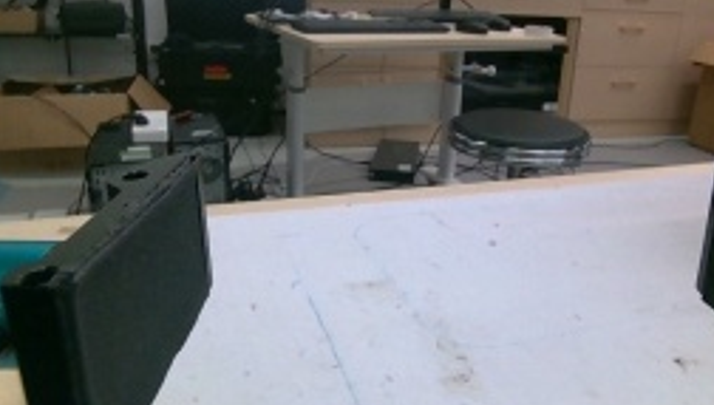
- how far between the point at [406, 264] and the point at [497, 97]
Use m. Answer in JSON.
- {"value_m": 2.61}
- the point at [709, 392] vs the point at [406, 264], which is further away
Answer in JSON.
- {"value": "point at [406, 264]"}
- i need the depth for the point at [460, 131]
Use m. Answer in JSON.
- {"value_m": 1.33}
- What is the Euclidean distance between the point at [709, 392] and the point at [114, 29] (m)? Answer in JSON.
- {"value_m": 2.83}
